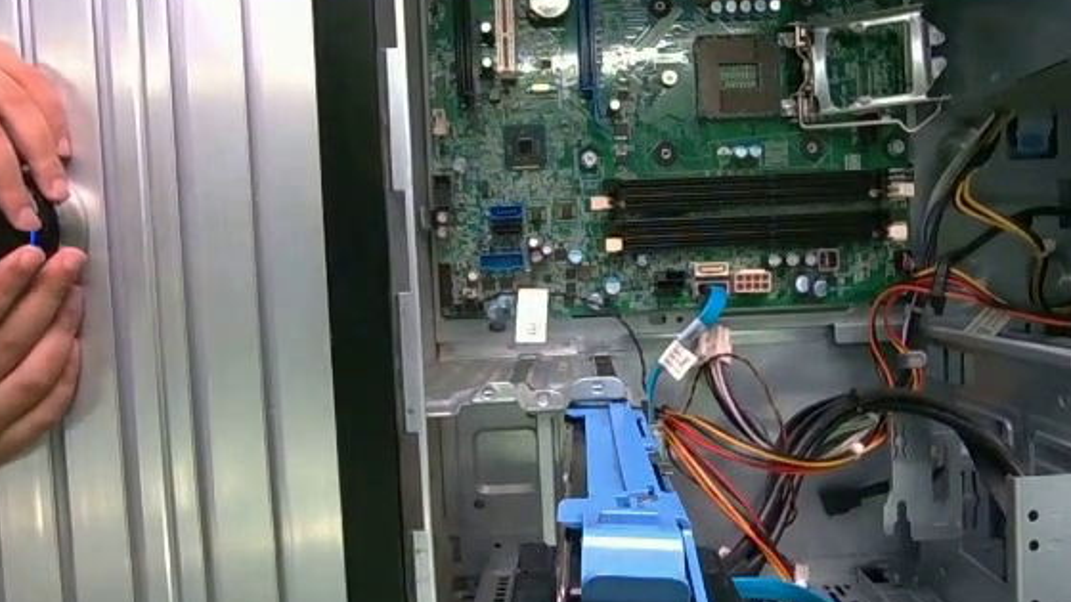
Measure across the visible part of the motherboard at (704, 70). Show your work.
Actual span ~ 24.1 cm
Edges: (428, 76), (908, 66)
Span in pixels = sqrt((908 - 428)**2 + (76 - 66)**2) = 480 px
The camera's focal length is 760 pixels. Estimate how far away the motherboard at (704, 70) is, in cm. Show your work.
Depth = focal length * actual span / span in pixels = 760 * 24.1 / 480 = 38.2 cm
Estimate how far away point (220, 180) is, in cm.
40.4
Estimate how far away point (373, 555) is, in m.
0.233
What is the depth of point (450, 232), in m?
0.384
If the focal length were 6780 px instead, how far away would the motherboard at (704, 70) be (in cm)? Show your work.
Depth = focal length * actual span / span in pixels = 6780 * 24.1 / 480 = 340.4 cm
